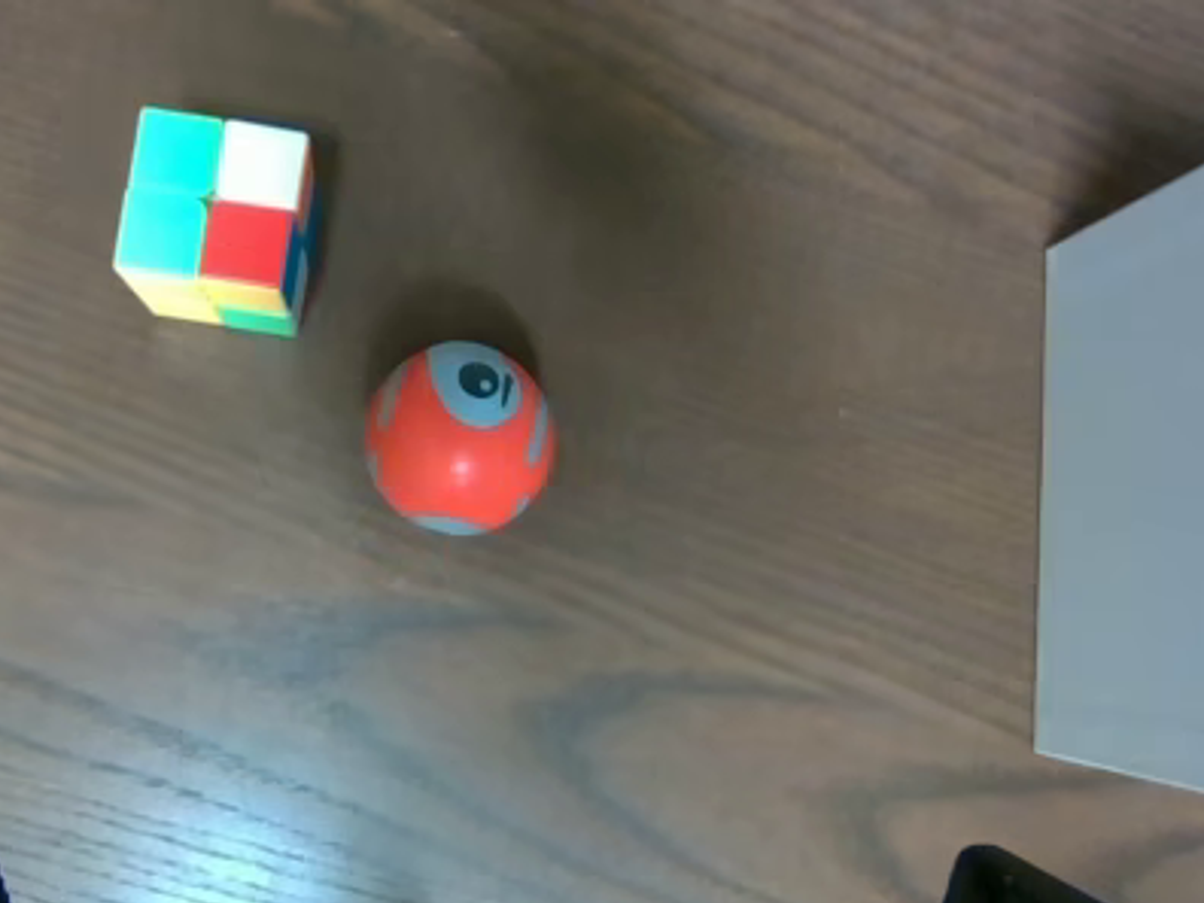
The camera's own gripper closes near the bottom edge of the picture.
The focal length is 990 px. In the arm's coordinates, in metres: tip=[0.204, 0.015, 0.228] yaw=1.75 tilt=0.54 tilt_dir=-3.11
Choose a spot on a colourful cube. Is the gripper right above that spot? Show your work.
Colourful cube: at (211, 256)
Where the gripper would land: (388, 700)
Error right in the picture ≈ -0.056 m
Error up in the picture ≈ 0.131 m
Picture right, in the arm's axes = (cos(yaw), sin(yaw)) = (cos(1.75), sin(1.75)) = (-0.178, 0.984)
Picture up, in the arm's axes = (-sin(yaw), cos(yaw)) = (-0.984, -0.178)
Move = error right × picture right + error up × picture up = -0.056 × (-0.178, 0.984) + 0.131 × (-0.984, -0.178) = (-0.119, -0.078) m
Goal = tip + move = (0.204, 0.015) + (-0.119, -0.078) = (0.085, -0.063) m
Length of the move = √((-0.119)² + (-0.078)²) = 0.142 m
Lined up (within 0.02 m)? 0.142 ≥ 0.02, so no
